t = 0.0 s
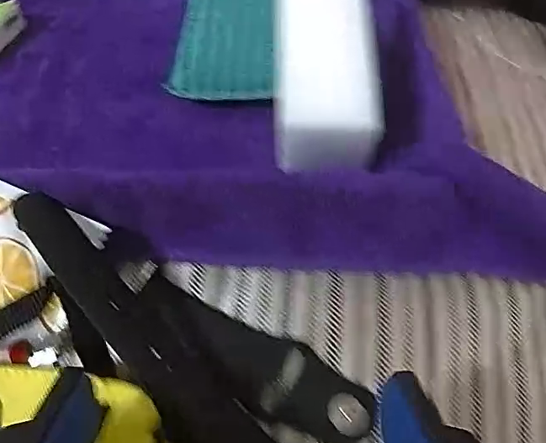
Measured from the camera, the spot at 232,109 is 8.8in away.
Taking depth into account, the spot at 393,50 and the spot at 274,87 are 2.2in apart.
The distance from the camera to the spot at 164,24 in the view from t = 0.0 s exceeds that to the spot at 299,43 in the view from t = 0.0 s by 4.2in.
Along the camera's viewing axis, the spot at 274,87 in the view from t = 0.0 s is 8.4in out.
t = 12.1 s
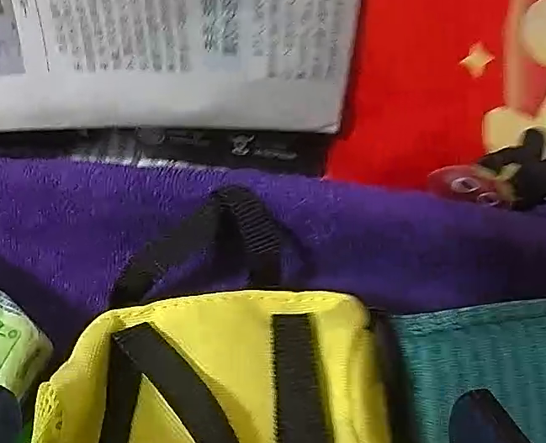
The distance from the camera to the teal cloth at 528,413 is 5.2in.
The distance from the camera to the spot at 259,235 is 5.7in.
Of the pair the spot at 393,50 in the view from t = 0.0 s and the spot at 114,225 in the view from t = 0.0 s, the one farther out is the spot at 393,50 in the view from t = 0.0 s.
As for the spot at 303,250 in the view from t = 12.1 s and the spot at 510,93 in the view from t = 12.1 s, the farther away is the spot at 303,250 in the view from t = 12.1 s.
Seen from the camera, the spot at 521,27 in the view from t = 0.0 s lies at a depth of 10.8in.
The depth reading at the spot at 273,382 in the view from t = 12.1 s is 5.0in.
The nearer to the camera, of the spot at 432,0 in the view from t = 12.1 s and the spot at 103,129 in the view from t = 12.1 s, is the spot at 432,0 in the view from t = 12.1 s.
